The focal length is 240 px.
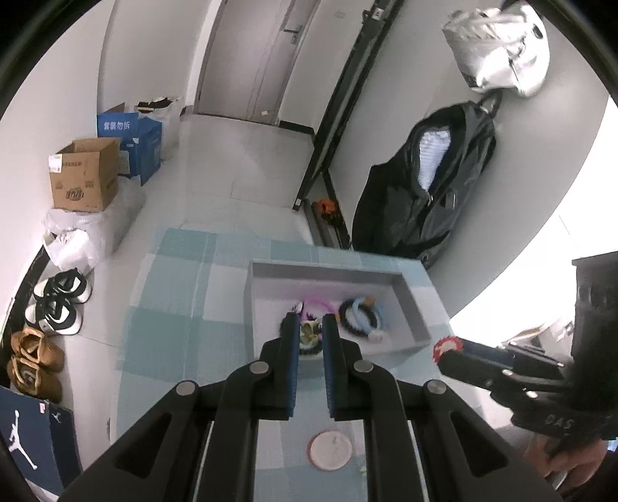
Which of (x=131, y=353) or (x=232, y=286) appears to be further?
(x=232, y=286)

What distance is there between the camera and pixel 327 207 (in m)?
1.15

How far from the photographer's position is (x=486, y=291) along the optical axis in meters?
0.38

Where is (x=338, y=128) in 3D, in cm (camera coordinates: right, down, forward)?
(18.0, -81.6, 126.7)

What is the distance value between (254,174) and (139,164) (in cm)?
65.2

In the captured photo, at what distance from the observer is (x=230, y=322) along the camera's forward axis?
0.23 meters

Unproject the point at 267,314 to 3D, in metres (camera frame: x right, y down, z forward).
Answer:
(-0.044, 0.055, 0.247)

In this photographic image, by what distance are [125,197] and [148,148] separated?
1.089 feet

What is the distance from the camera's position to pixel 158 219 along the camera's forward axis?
82.2cm

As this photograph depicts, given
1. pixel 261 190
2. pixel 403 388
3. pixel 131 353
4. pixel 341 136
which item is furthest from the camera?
pixel 341 136

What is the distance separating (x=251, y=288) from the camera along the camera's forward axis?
0.19m

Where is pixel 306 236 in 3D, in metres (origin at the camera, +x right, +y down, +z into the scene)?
(-0.010, -0.119, 1.035)

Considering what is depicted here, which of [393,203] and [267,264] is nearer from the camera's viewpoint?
[267,264]

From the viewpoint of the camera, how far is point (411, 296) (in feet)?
0.83

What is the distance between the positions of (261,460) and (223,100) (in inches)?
97.57

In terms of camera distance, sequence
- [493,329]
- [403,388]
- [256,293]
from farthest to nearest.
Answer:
[493,329]
[256,293]
[403,388]

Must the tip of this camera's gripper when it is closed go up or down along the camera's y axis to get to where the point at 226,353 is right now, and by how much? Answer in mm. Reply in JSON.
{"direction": "down", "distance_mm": 51}

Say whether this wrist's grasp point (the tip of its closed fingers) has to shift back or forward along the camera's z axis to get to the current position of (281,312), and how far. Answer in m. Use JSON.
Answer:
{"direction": "forward", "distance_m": 0.124}

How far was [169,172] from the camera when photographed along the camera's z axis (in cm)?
104.7

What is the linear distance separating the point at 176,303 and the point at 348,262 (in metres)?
0.25

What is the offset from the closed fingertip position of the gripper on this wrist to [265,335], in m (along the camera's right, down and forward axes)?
(-0.043, 0.039, 0.100)

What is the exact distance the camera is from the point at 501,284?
0.35 metres

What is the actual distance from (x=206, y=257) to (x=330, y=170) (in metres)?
1.30

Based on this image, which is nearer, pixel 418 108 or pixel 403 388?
pixel 403 388

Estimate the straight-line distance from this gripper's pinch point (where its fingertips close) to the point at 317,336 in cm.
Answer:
1.1

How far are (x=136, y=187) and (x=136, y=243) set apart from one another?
286mm

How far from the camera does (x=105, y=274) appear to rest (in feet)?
1.90
